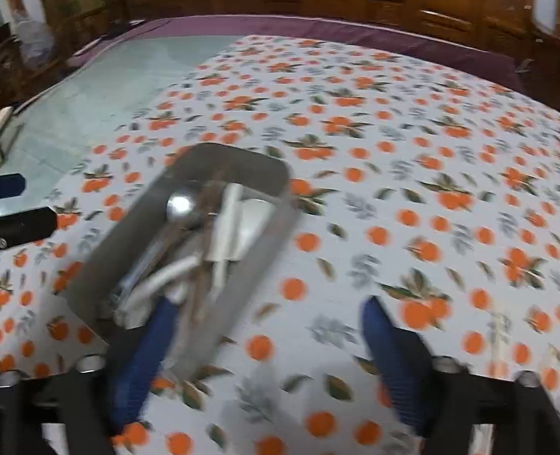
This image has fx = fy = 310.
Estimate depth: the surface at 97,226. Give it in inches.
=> 12.7
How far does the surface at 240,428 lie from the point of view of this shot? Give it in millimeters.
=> 194
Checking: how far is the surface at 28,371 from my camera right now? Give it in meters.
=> 0.213
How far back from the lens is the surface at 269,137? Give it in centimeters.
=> 38.8
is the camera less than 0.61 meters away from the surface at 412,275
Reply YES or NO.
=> YES
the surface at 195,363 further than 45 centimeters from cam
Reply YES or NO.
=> NO
